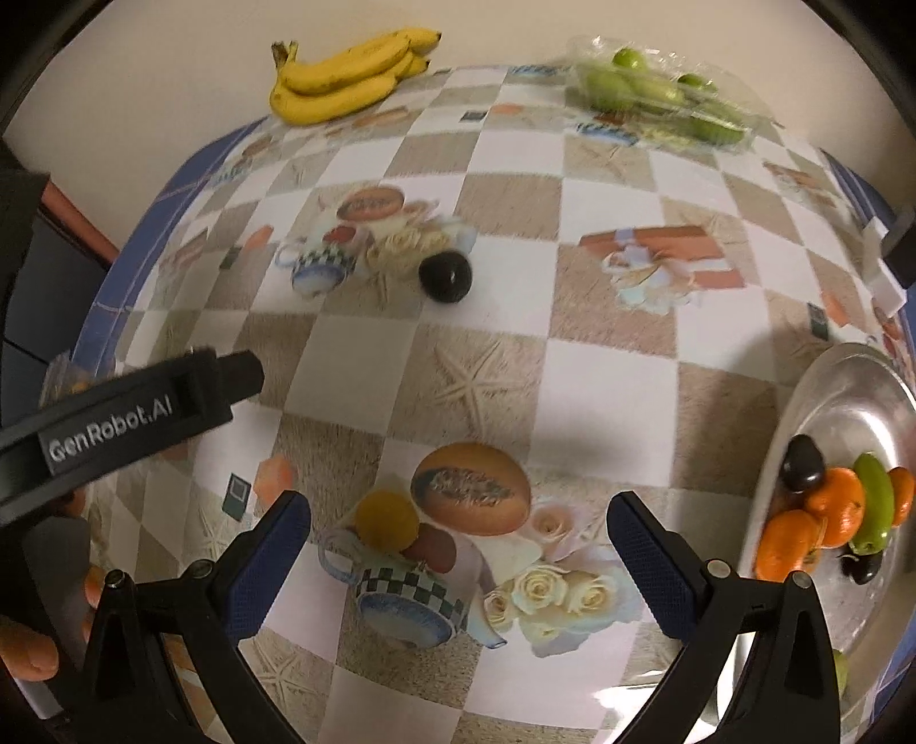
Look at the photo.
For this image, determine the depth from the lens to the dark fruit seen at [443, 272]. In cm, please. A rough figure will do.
16 cm
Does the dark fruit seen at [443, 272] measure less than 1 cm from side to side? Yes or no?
no
